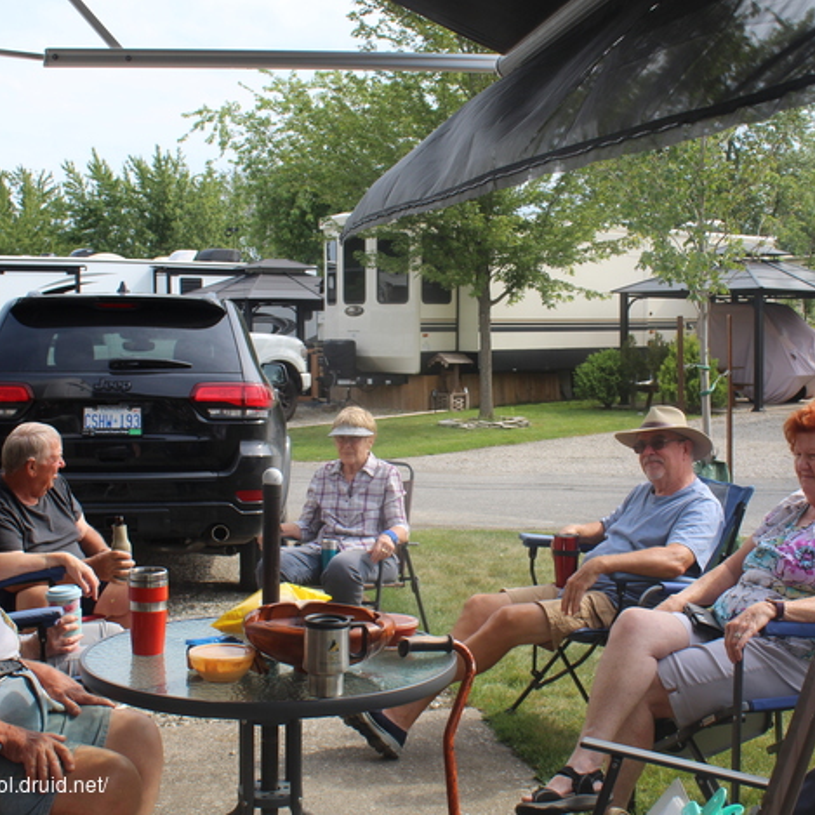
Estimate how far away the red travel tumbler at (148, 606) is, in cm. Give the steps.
Edge pixels: (148, 566), (148, 656)
Actual span ≈ 22.0 cm
Span in the image = 656 − 566 = 90 px
Focal length ≈ 1080 px
Distance from the camera = focal length × actual span ÷ span in the image = 1080 × 22.0 ÷ 90 = 264.0 cm
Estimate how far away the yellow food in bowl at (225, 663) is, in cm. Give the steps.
Edge pixels: (187, 657), (254, 657)
Actual span ≈ 14.8 cm
Span in the image = 254 − 187 = 67 px
Distance from the camera = focal length × actual span ÷ span in the image = 1080 × 14.8 ÷ 67 = 238.6 cm
